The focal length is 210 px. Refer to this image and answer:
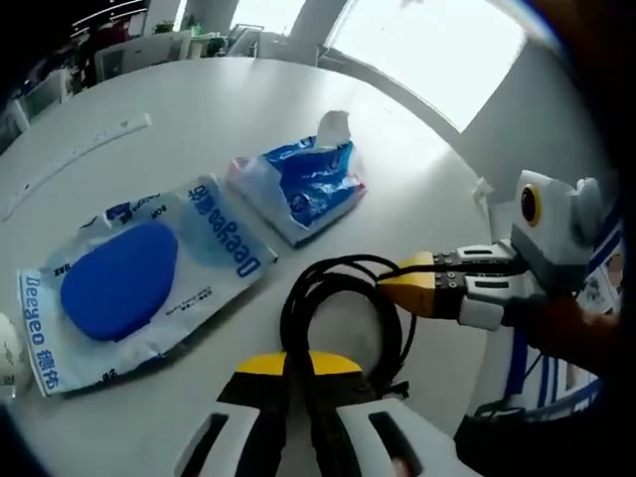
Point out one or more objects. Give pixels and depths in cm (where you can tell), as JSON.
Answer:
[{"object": "white table", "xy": [298, 109], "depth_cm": 31.8}, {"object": "bag", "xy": [119, 284]}, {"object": "tissue pack", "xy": [303, 184], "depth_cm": 17.4}, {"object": "strip", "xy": [75, 154]}, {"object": "coiled black cable", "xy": [290, 316]}]

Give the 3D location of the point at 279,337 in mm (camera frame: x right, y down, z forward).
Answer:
(-19, 59, 137)

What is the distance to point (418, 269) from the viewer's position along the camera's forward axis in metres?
0.136

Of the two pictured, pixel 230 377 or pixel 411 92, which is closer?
pixel 230 377

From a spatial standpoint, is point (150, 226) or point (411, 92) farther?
point (411, 92)

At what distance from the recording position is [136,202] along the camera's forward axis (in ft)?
0.444

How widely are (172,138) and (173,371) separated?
10.13 inches

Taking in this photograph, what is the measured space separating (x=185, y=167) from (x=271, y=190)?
0.110 m

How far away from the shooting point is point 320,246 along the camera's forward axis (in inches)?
7.25

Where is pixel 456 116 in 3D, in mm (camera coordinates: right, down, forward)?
(1300, -1181, 1195)

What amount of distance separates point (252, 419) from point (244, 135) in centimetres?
28.3

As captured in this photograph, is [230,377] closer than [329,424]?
No

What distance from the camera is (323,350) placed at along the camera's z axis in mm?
141

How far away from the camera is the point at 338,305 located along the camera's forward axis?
0.162m

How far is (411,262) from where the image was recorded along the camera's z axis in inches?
5.82

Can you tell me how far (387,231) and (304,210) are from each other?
0.350ft

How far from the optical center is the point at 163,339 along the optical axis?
9.7 cm

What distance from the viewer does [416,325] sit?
177 millimetres
